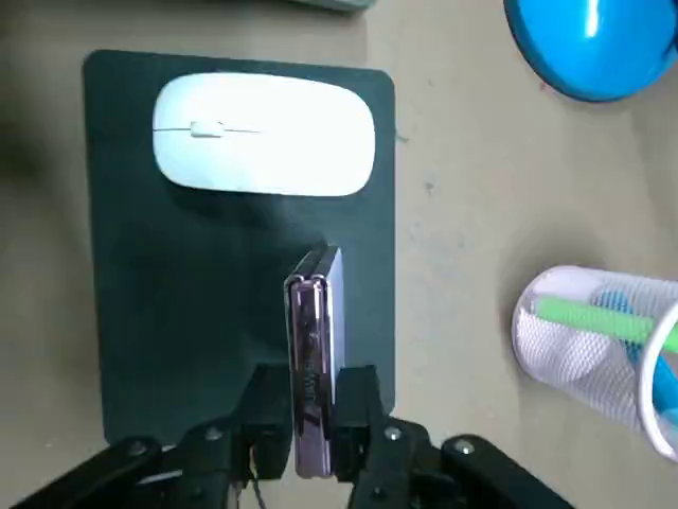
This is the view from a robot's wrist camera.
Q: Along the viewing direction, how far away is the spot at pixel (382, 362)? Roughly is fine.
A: roughly 26 cm
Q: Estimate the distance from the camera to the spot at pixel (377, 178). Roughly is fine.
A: roughly 24 cm
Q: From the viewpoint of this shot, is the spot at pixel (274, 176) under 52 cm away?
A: yes
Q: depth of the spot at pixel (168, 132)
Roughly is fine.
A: roughly 20 cm
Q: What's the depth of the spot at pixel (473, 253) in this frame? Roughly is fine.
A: roughly 26 cm
